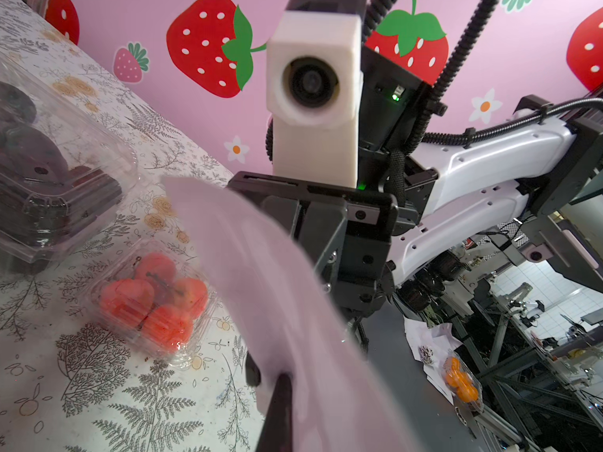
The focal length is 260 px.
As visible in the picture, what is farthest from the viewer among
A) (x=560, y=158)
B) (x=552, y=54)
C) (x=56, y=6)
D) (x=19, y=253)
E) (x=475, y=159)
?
(x=56, y=6)

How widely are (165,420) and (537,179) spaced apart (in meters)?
0.460

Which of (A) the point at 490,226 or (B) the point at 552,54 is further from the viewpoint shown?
(B) the point at 552,54

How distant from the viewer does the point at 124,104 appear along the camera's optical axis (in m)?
0.499

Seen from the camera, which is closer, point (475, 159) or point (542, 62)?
point (475, 159)

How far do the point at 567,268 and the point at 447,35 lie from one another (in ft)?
1.819

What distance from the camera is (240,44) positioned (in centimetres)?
54.1

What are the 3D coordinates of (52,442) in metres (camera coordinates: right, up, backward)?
(-0.158, -0.129, -0.159)

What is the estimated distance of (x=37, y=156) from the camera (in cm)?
19.9

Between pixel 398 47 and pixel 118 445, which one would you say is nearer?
pixel 118 445

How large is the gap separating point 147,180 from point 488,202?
0.464m

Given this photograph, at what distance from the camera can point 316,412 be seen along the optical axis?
0.071 m

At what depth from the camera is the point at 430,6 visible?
48.5 cm

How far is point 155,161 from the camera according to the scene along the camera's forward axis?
435mm

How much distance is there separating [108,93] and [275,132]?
522 mm

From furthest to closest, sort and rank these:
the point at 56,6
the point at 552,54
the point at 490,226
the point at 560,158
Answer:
the point at 56,6 → the point at 552,54 → the point at 490,226 → the point at 560,158

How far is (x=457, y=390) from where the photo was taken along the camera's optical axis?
0.566 m

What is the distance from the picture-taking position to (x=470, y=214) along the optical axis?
33.7cm

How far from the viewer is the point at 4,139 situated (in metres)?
0.187

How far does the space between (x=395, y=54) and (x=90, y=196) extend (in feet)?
1.789

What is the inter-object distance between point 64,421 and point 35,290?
101 millimetres

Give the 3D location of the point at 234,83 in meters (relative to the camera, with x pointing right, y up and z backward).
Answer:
(-0.145, 0.284, -0.569)

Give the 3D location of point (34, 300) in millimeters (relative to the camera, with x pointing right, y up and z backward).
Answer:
(-213, -55, -203)
